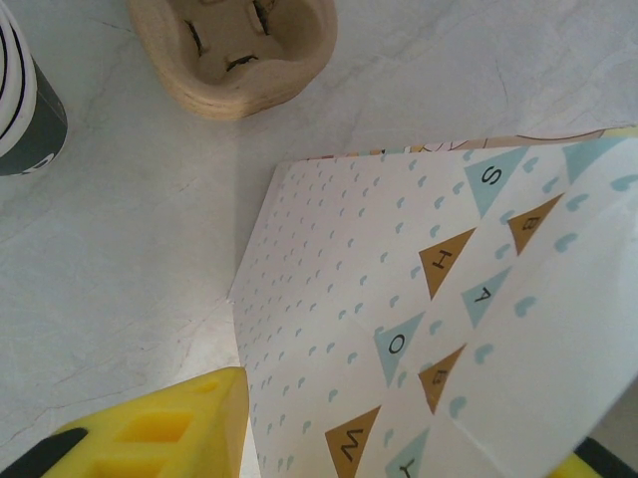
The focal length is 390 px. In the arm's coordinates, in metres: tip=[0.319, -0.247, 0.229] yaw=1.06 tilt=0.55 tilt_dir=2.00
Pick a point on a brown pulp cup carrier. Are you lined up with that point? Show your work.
Brown pulp cup carrier: pixel (234, 49)
Spot straight below the gripper: (219, 283)
Gap right in the image ≈ 0.006 m
Gap up in the image ≈ 0.153 m
Image right, in the arm's axes = (cos(yaw), sin(yaw)) = (cos(1.06), sin(1.06)) = (0.489, 0.872)
Image up, in the arm's axes = (-sin(yaw), cos(yaw)) = (-0.872, 0.489)
Move = gap right × image right + gap up × image up = 0.006 × (0.489, 0.872) + 0.153 × (-0.872, 0.489) = (-0.130, 0.080) m
New position = tip + move = (0.319, -0.247) + (-0.130, 0.080) = (0.189, -0.167) m
Length of the move = √((-0.130)² + 0.080²) = 0.153 m
Lined up (within 0.02 m)? 0.153 ≥ 0.02, so no
